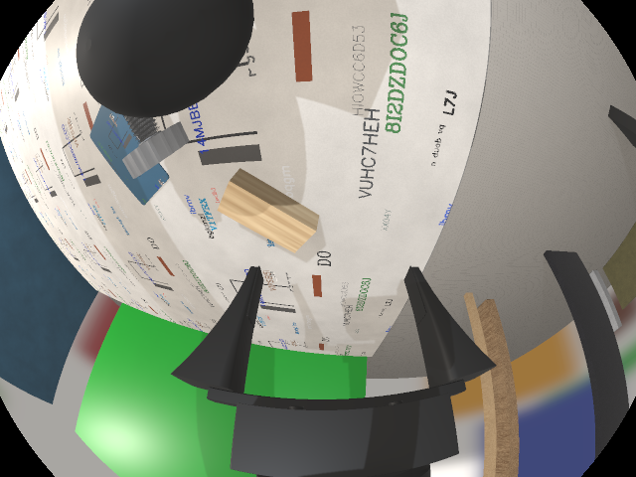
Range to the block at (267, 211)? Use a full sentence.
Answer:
The block at (267, 211) is at a depth of 4.7 inches.
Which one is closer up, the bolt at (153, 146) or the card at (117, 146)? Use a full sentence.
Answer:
Depth-wise, of the bolt at (153, 146) and the card at (117, 146), the nearer is the bolt.
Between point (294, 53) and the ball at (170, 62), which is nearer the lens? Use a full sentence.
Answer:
Between the ball at (170, 62) and point (294, 53), the one closer to the camera is the ball at (170, 62).
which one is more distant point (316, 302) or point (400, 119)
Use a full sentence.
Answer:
Of point (316, 302) and point (400, 119), the camera is farther from point (316, 302).
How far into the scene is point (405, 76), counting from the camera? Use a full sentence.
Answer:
The camera's distance to point (405, 76) comes out to 2.9 inches.
